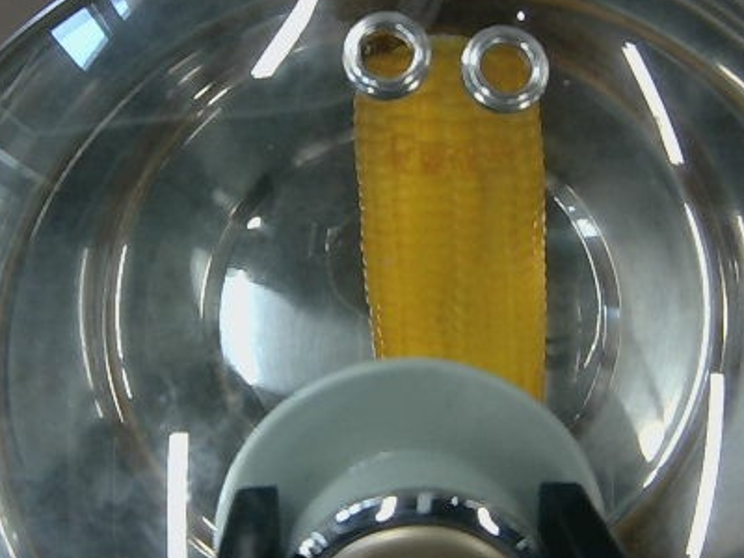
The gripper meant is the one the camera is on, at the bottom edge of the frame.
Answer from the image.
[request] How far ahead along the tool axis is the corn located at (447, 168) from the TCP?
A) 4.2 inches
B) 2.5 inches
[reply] B
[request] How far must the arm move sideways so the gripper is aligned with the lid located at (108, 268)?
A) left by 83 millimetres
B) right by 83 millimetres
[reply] A
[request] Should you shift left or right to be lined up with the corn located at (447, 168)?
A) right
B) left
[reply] A
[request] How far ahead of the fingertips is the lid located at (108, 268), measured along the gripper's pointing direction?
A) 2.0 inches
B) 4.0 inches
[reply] B
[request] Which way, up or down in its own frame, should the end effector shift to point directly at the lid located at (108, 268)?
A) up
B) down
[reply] A
